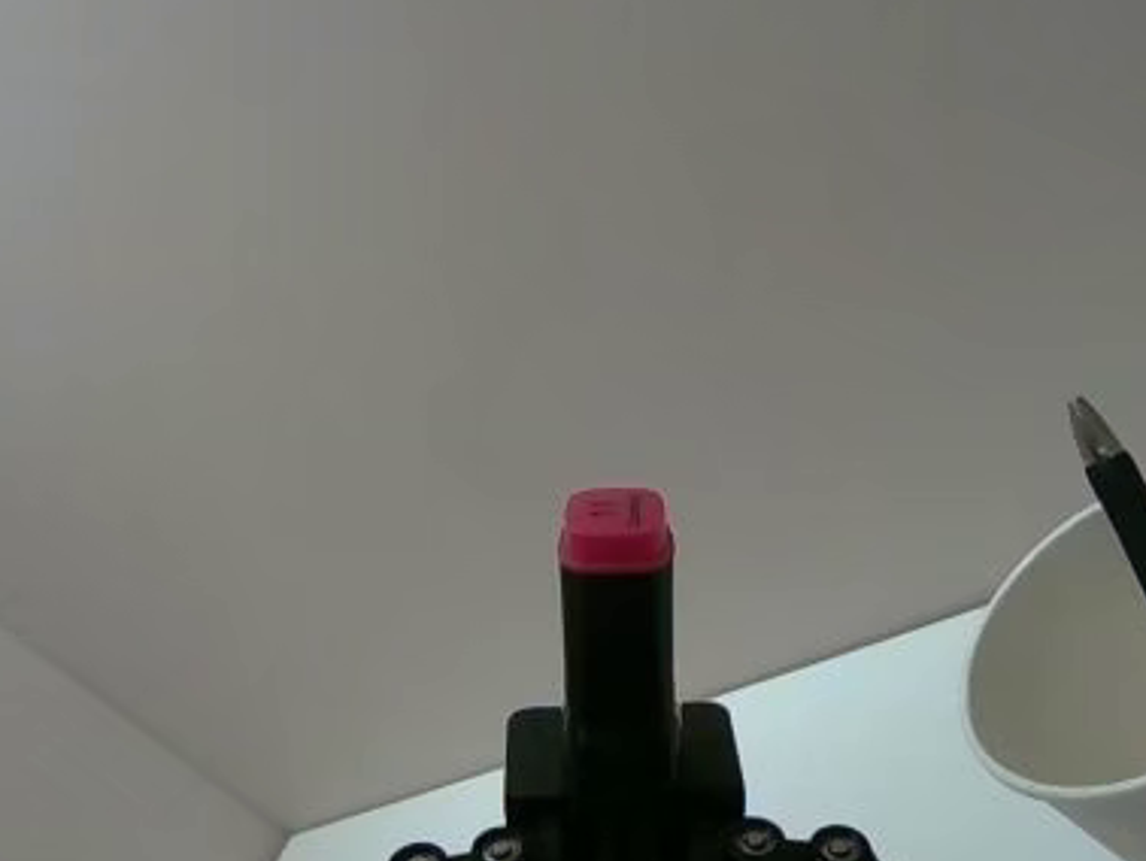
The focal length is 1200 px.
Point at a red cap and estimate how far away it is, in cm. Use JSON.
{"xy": [613, 525], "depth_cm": 15.1}
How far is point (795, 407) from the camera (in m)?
0.46
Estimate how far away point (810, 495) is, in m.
0.49
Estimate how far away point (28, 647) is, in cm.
84.2
